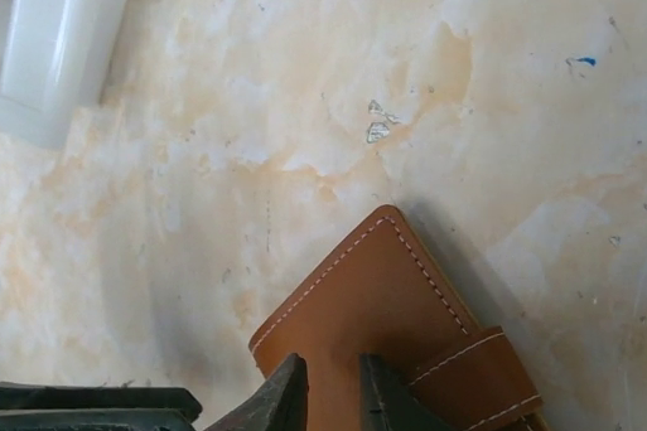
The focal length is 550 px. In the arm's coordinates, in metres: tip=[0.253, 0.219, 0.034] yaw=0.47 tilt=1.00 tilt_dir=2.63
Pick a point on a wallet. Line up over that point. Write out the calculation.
Wallet: at (377, 304)
Spot straight below the gripper: (387, 350)
Gap right in the image: about 0.006 m
Gap up in the image: about 0.016 m
Image right, in the arm's axes = (cos(yaw), sin(yaw)) = (cos(0.47), sin(0.47)) = (0.892, 0.453)
Image up, in the arm's axes = (-sin(yaw), cos(yaw)) = (-0.453, 0.892)
Move = gap right * image right + gap up * image up = 0.006 * (0.892, 0.453) + 0.016 * (-0.453, 0.892) = (-0.002, 0.017) m
Goal = tip + move = (0.253, 0.219) + (-0.002, 0.017) = (0.251, 0.236) m
Length of the move = sqrt((-0.002)^2 + 0.017^2) = 0.017 m
Lined up to begin with (within 0.02 m)? 0.017 < 0.02, so yes
